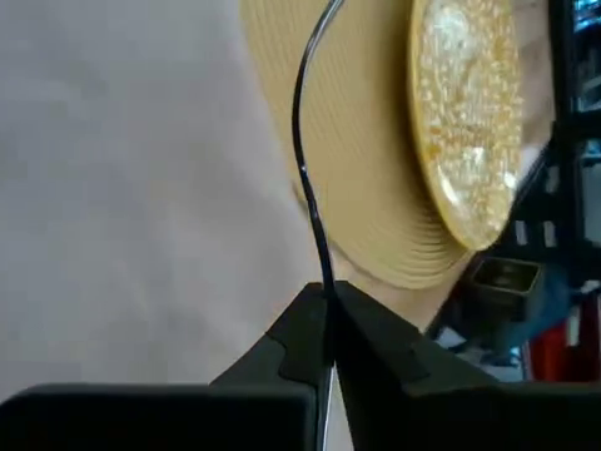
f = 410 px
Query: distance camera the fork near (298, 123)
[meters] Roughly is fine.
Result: 0.18 meters
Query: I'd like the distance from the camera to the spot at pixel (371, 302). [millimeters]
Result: 89 millimeters
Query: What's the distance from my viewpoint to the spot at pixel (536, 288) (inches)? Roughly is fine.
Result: 12 inches
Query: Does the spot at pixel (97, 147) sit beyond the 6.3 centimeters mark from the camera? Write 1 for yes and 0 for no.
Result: 1
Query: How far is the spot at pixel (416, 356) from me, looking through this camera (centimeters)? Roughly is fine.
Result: 6 centimeters
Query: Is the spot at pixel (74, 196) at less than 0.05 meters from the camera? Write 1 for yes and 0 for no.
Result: 0
